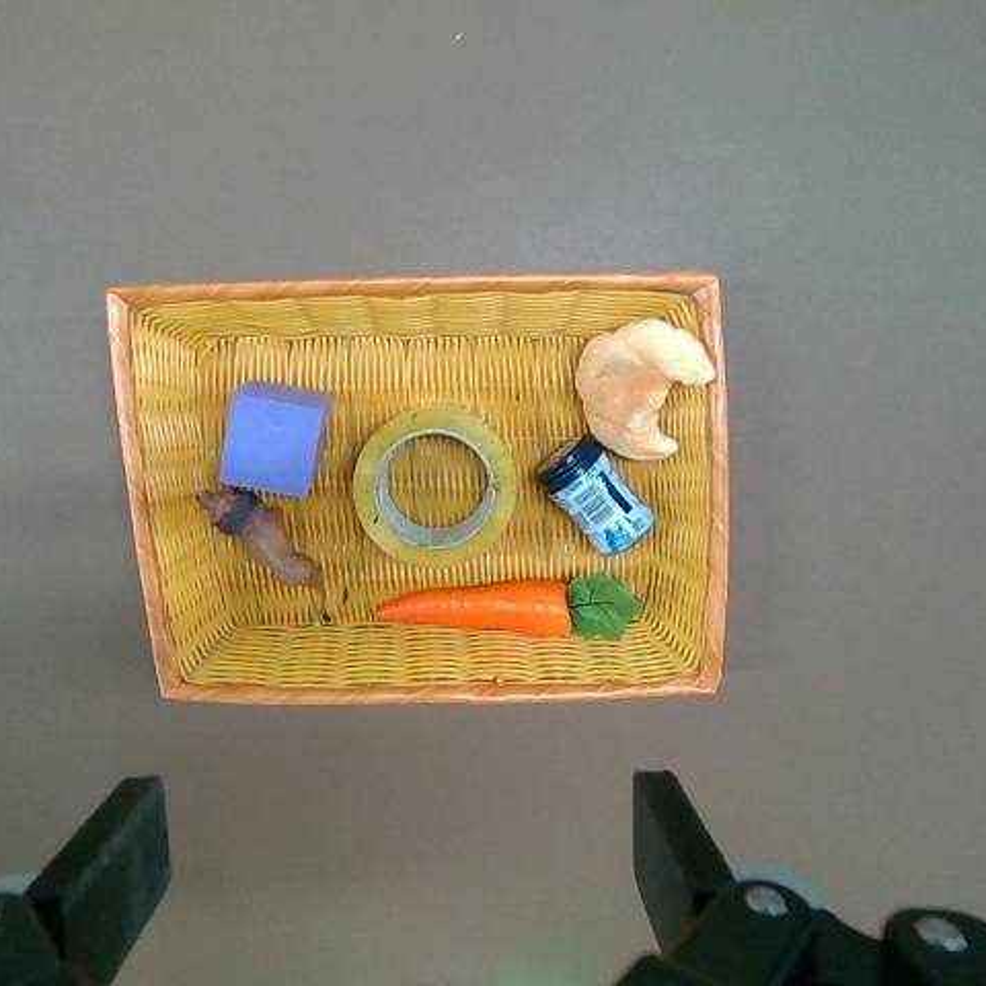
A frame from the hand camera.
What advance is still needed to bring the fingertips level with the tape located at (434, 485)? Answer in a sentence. The approach-axis offset between the TCP and the tape located at (434, 485) is 43.0 cm.
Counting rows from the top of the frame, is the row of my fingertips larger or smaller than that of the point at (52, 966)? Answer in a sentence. The row number is smaller for the fingertips.
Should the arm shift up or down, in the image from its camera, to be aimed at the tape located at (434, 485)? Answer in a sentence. For the fingers to point right at the tape located at (434, 485), the wrist-cam view says move up.
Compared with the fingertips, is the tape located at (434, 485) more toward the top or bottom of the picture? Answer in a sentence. The tape located at (434, 485) is closer to the top edge than the fingertips.
